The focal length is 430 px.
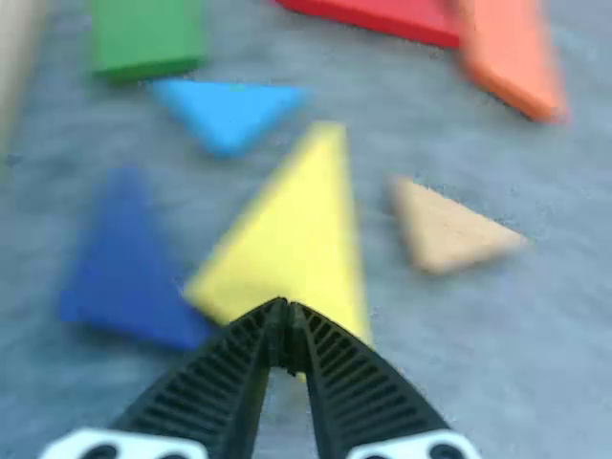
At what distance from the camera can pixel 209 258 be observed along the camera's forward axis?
138 mm

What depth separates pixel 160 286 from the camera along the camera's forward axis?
0.423 feet

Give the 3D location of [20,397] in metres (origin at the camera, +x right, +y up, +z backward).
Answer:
(-0.089, -0.050, -0.130)

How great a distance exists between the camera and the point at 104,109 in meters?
0.144

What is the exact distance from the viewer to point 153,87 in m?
0.147

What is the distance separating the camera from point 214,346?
9.8cm

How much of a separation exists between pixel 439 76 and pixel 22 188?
0.144 metres

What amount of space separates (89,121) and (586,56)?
17.5 cm

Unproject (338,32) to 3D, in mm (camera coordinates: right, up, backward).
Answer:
(8, 70, -152)

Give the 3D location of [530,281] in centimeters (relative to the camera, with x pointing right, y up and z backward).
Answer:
(7.0, -1.7, -14.2)

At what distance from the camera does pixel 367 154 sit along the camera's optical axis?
146 mm

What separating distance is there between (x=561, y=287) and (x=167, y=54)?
15.0 cm

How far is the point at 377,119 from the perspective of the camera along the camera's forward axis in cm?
14.8

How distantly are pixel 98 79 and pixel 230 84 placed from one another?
0.147 ft

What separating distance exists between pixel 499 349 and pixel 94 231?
0.133 meters

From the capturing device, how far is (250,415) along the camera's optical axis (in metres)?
0.094

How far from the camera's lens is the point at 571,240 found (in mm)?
145

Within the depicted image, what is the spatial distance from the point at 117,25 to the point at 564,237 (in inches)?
6.51
